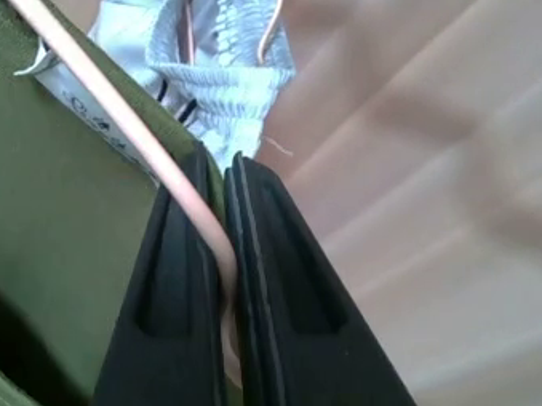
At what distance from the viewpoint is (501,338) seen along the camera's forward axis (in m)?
0.724

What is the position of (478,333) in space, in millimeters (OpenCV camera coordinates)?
(267, 171, 731)

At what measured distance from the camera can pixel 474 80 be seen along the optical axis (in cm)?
56.9

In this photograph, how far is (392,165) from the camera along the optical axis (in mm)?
655

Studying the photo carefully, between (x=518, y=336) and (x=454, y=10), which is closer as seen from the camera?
(x=454, y=10)

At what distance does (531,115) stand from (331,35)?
218 millimetres

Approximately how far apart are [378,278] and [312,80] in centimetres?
29.3

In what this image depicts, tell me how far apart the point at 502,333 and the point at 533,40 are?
37.4cm

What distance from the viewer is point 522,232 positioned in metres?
0.634

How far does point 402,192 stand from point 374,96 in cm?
12.7

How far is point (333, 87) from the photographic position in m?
0.631

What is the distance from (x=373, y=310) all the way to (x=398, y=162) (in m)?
0.246

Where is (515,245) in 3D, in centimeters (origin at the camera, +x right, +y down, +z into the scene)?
(27.6, 4.9, 64.6)

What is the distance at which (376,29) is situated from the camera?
57.7 centimetres

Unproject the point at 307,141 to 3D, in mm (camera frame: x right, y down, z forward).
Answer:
(45, -79, 682)

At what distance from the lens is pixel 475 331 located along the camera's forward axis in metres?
0.730

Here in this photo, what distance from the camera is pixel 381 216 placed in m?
0.697

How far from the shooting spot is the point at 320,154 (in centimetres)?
68.5

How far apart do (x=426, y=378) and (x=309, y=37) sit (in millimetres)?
531
